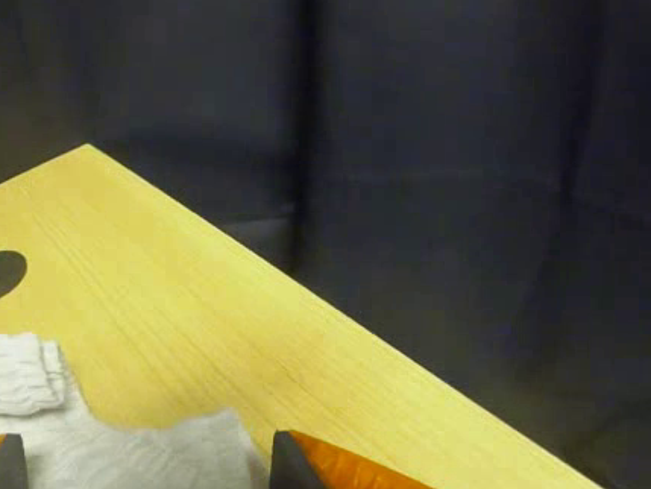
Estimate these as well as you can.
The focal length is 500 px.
Operator: Camera distance of the point at (93, 227)? (in centimetres) Tell me briefly.
Robot: Close to 29.5 cm.
Operator: What's the depth to the point at (176, 301)? (in centimetres) Tell me briefly.
Robot: About 24.8 cm from the camera.
Operator: What's the distance from my viewpoint to the point at (175, 260)? (in centimetres) Tell me briefly.
Robot: Depth: 27.3 cm.
